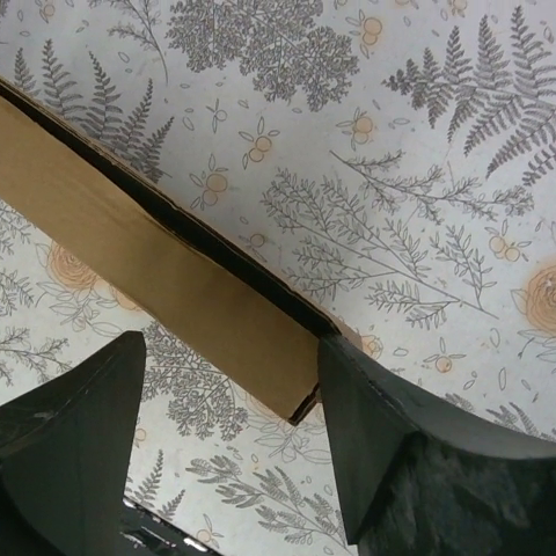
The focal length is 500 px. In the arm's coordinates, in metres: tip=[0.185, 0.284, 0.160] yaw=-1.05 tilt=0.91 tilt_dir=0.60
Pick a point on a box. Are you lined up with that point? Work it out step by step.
Box: at (216, 298)
Spot straight below the gripper: (238, 338)
Error right in the picture ~ -0.007 m
Error up in the picture ~ 0.013 m
Picture right, in the arm's axes = (cos(yaw), sin(yaw)) = (cos(-1.05), sin(-1.05)) = (0.498, -0.867)
Picture up, in the arm's axes = (-sin(yaw), cos(yaw)) = (0.867, 0.498)
Move = error right * picture right + error up * picture up = -0.007 * (0.498, -0.867) + 0.013 * (0.867, 0.498) = (0.008, 0.013) m
Goal = tip + move = (0.185, 0.284) + (0.008, 0.013) = (0.193, 0.297) m
Distance to move = sqrt(0.008**2 + 0.013**2) = 0.015 m
Lined up (within 0.02 m)? 0.015 < 0.02, so yes
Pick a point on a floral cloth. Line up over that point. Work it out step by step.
Floral cloth: at (444, 151)
Spot straight below the gripper: (238, 338)
Error right in the picture ~ 0.111 m
Error up in the picture ~ 0.100 m
Picture right, in the arm's axes = (cos(yaw), sin(yaw)) = (cos(-1.05), sin(-1.05)) = (0.498, -0.867)
Picture up, in the arm's axes = (-sin(yaw), cos(yaw)) = (0.867, 0.498)
Move = error right * picture right + error up * picture up = 0.111 * (0.498, -0.867) + 0.100 * (0.867, 0.498) = (0.142, -0.046) m
Goal = tip + move = (0.185, 0.284) + (0.142, -0.046) = (0.327, 0.238) m
Distance to move = sqrt(0.142**2 + (-0.046)**2) = 0.149 m
Lined up to begin with (within 0.02 m)? 0.149 >= 0.02, so no
